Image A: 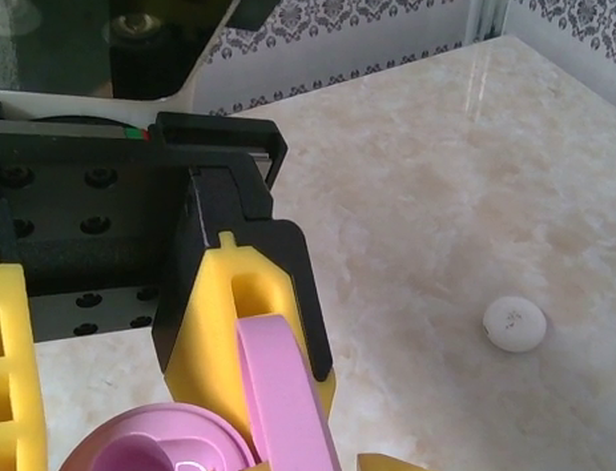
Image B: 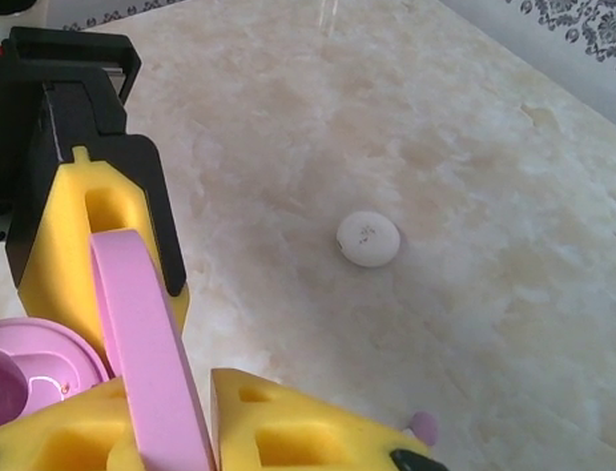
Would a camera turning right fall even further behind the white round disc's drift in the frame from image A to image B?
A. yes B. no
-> A
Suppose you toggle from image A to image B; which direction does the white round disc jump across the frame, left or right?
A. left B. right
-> A
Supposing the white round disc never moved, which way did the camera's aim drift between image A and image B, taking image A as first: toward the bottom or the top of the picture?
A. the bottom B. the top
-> A
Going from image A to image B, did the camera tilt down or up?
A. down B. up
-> A
